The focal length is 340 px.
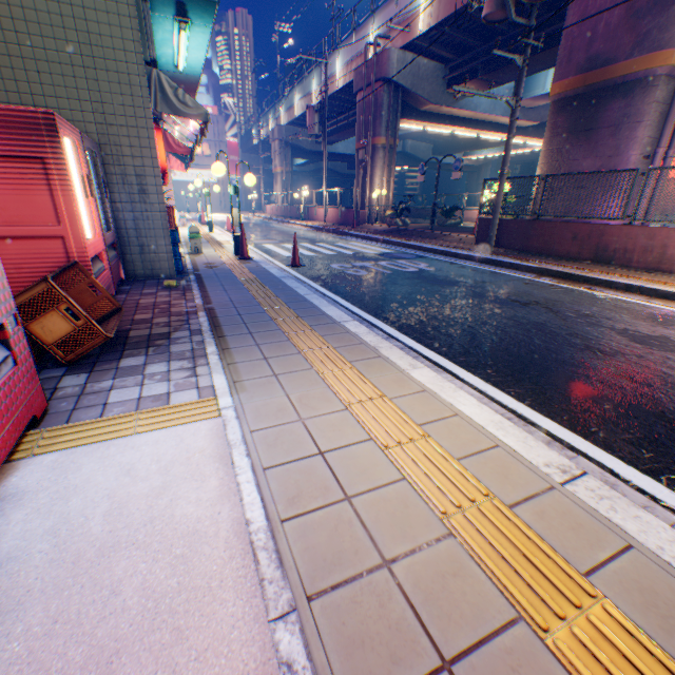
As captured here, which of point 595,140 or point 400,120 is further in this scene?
point 400,120

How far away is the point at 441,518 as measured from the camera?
1.53 meters

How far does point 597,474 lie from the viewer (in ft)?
6.87

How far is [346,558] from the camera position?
4.43 feet

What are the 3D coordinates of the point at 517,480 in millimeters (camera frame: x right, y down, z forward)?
(939, 746, 1762)

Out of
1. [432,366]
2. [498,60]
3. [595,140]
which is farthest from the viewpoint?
[498,60]

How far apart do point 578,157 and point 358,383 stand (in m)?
12.3

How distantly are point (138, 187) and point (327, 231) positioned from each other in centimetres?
1502

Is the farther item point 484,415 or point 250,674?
point 484,415

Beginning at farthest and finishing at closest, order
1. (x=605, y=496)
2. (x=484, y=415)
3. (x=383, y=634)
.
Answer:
(x=484, y=415) → (x=605, y=496) → (x=383, y=634)

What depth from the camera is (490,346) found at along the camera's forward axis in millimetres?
4023

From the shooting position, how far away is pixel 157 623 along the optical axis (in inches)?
44.4

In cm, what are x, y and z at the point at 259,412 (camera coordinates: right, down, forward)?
(-52, 51, 227)

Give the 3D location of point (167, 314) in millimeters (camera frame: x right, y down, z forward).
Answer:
(-2137, -284, 4234)

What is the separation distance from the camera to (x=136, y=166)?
548 centimetres

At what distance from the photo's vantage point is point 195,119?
5656 mm

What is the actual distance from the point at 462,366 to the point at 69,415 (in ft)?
10.9

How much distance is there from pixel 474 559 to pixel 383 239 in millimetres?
14236

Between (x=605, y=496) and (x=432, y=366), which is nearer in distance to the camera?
(x=605, y=496)

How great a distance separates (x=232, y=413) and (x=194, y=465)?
48 cm

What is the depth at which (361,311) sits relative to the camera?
5215 mm

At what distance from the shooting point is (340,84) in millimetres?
24938

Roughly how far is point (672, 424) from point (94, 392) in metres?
4.41
